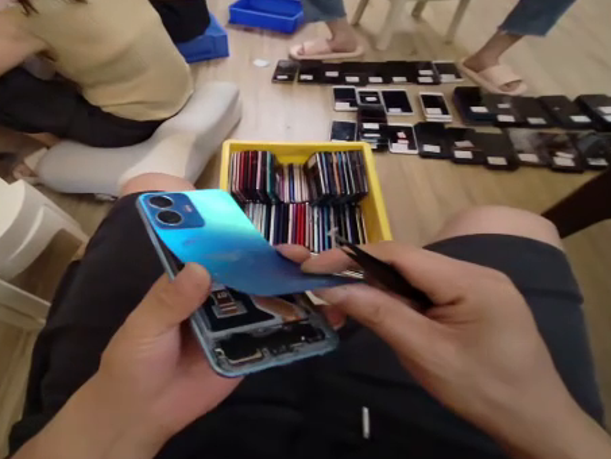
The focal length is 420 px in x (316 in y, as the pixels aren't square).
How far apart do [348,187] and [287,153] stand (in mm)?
190

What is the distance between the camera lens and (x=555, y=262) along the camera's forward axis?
0.505 meters

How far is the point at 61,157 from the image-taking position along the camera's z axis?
964 mm

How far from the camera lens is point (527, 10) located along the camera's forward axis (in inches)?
48.32

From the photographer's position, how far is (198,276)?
0.209 metres

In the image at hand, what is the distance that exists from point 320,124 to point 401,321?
3.751 feet

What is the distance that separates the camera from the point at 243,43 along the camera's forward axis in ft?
4.765

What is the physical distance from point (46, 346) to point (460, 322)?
0.373m

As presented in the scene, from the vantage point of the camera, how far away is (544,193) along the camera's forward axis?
4.134ft

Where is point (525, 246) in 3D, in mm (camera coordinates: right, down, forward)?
(212, 15, 512)

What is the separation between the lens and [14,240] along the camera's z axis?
636mm

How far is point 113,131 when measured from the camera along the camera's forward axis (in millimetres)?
906

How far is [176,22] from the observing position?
1132mm

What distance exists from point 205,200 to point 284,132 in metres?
1.011

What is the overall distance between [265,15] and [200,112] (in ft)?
2.790

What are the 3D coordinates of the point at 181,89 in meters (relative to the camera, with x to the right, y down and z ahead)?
(-0.290, -0.443, 0.930)

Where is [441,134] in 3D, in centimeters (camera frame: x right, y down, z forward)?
(38.2, -36.7, 131.2)

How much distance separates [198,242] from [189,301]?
2.59 inches
